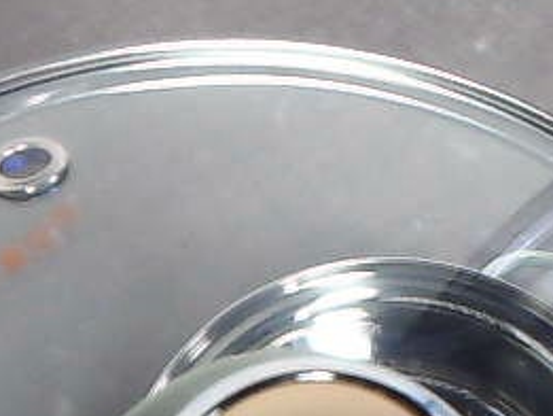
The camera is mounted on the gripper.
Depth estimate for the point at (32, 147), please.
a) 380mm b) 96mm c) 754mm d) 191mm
d) 191mm
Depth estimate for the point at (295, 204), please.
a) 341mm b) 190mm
b) 190mm
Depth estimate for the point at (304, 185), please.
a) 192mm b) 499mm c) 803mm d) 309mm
a) 192mm
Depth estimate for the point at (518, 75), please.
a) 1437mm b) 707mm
b) 707mm
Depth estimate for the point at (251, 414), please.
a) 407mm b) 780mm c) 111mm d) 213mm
c) 111mm
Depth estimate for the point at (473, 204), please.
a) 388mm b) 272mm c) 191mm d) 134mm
c) 191mm
